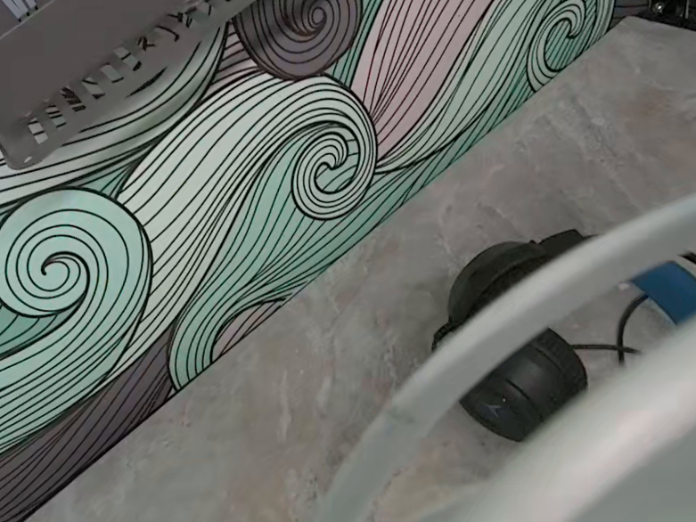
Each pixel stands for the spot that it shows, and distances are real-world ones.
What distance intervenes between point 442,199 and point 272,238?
7.87 inches

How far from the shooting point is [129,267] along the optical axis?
583 mm

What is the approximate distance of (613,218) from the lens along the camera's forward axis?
617 millimetres

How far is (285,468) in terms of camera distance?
54.3 centimetres

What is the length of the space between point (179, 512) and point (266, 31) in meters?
0.43

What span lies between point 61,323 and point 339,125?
1.127 ft

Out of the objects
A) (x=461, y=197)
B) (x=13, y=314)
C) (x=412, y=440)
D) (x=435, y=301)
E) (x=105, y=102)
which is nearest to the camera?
(x=412, y=440)

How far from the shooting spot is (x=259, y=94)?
0.59 meters

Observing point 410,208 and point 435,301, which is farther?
point 410,208

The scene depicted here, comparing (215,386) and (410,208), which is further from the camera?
(410,208)

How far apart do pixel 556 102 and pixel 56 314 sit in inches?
23.66

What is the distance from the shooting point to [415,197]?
72.6 cm

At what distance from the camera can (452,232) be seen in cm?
67.2

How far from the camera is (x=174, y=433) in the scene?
23.98 inches

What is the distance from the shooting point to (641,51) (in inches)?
30.09

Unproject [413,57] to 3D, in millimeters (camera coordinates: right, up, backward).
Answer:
(65, 198, -675)

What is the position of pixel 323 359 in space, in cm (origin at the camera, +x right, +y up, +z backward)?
(-2.7, -9.8, -61.3)

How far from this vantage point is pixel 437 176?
0.73 meters

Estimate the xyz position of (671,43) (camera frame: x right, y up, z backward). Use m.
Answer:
(0.365, 0.227, -0.756)

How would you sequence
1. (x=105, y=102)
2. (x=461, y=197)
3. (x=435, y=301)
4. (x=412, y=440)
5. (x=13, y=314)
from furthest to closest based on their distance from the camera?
1. (x=461, y=197)
2. (x=435, y=301)
3. (x=13, y=314)
4. (x=105, y=102)
5. (x=412, y=440)

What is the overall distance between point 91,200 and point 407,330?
323 mm
